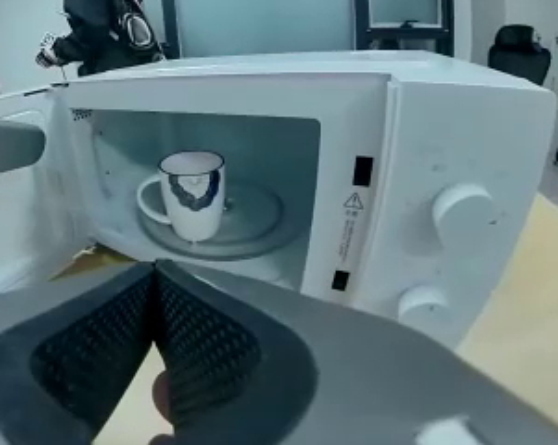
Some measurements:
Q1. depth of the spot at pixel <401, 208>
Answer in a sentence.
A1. The distance between the lens and the spot at pixel <401, 208> is 18.7 cm.

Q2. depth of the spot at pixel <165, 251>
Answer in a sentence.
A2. The distance between the lens and the spot at pixel <165, 251> is 32.9 cm.

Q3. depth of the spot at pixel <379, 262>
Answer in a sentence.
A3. The distance between the lens and the spot at pixel <379, 262> is 21.4 cm.

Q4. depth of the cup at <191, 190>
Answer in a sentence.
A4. The distance between the lens and the cup at <191, 190> is 29.2 cm.

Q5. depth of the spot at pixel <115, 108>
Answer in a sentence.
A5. The distance between the lens and the spot at pixel <115, 108> is 22.7 cm.

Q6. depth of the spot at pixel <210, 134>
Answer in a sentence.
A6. The distance between the lens and the spot at pixel <210, 134> is 50.4 cm.

